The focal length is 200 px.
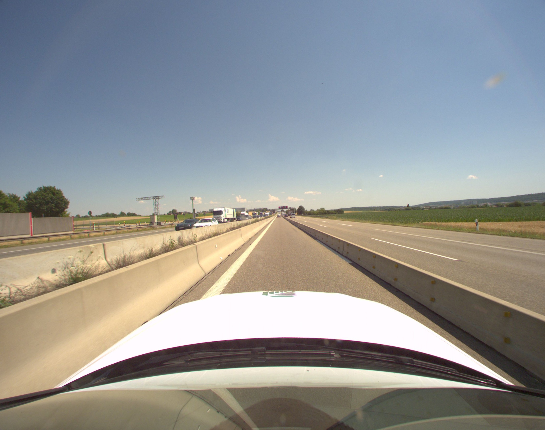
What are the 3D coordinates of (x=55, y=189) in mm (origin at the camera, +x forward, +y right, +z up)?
(48929, -52947, 5722)

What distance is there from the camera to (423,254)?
7562 mm

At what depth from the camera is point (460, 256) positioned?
7.07 metres

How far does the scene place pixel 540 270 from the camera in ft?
17.5

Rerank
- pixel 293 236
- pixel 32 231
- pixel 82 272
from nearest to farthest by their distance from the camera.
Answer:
pixel 82 272
pixel 293 236
pixel 32 231

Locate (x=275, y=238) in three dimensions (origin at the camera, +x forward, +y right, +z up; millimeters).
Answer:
(12922, -64, -1567)

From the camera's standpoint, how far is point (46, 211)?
154 ft

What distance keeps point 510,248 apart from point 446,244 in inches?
82.3

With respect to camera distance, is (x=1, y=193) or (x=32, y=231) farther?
(x=1, y=193)

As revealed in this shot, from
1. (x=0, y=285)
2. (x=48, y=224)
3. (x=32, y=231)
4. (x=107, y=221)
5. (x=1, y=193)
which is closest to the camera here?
(x=0, y=285)

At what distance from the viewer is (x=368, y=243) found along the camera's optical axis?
10.4 m

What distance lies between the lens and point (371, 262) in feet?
17.5

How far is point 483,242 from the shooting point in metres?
10.5

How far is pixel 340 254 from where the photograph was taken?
7771 mm

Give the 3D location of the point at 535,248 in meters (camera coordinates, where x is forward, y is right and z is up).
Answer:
(8.63, 10.98, -1.43)

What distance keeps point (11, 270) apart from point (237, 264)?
459 cm

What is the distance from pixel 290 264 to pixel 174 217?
64699 mm

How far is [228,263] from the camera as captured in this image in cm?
641

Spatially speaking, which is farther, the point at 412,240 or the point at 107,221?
the point at 107,221

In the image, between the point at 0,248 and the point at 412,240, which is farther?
the point at 0,248

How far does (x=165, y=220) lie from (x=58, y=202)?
977 inches

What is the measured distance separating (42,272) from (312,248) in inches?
321

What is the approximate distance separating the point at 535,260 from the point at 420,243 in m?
4.15
